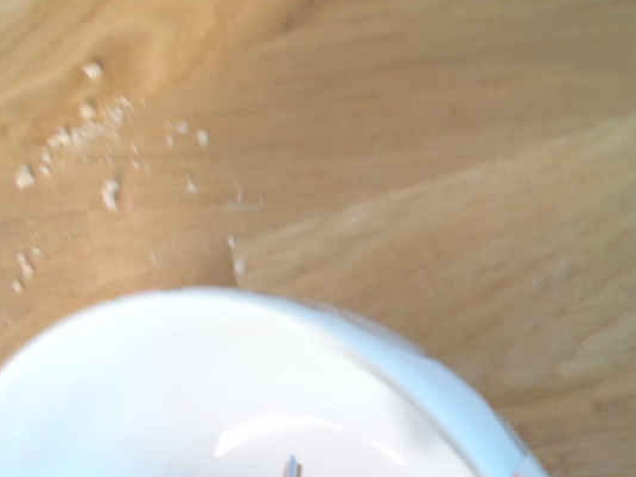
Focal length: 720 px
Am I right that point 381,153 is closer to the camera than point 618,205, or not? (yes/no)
No.
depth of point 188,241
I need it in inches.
8.1 inches.
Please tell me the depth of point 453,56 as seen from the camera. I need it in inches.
6.7 inches.
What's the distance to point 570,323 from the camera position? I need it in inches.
6.3 inches.
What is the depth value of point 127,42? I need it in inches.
8.5 inches.
